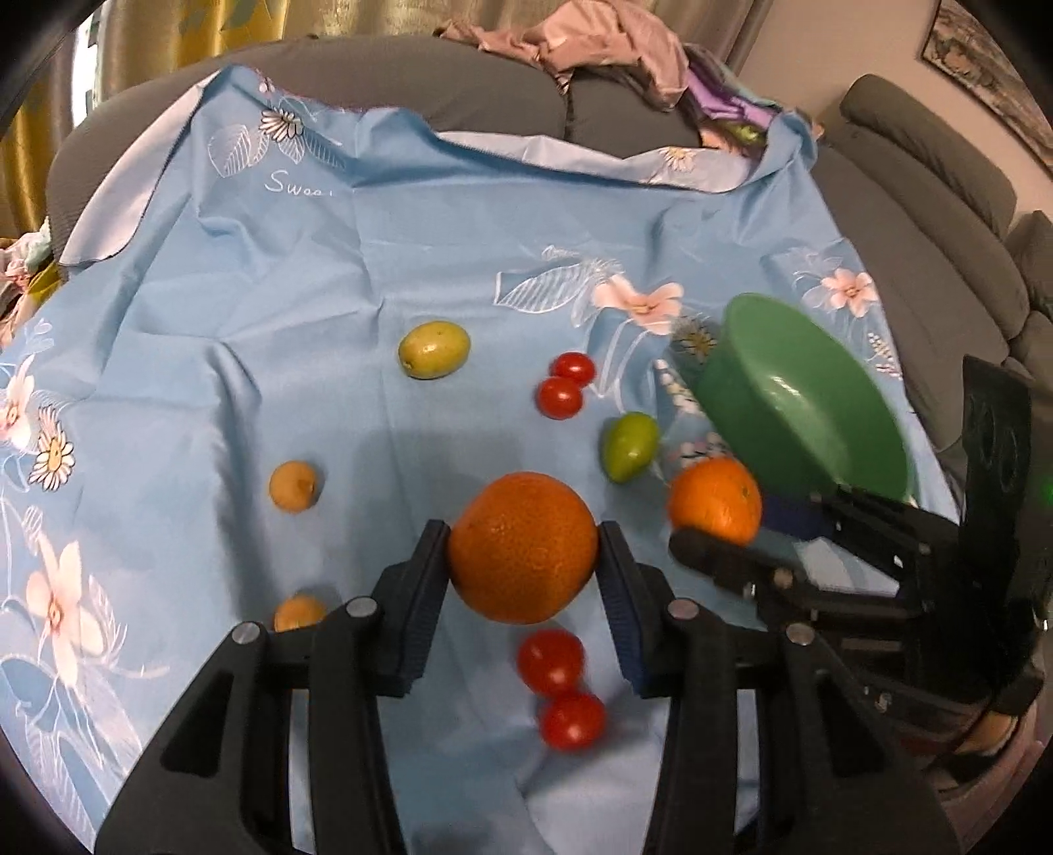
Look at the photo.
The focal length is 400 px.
Q1. If the robot shifts sideways to the camera's left, does it go toward or away from the blue flowered cloth @ <257, 256>?
A1. toward

Q2. Which side should I shove the blue flowered cloth @ <257, 256> from, left or right, so it slides out of the frame across the closer side edge?
A2. right

Q3. To fix the centring error on the green bowl @ <798, 411>, should the camera be rotated right or left?
A3. right

